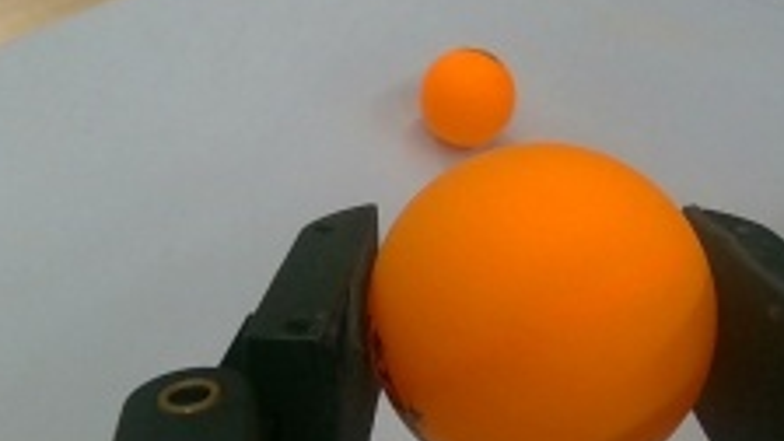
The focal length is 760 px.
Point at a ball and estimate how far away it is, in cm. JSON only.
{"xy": [470, 96], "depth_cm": 30.6}
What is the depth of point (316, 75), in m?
0.34
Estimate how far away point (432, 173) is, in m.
0.32
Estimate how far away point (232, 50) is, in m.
0.34
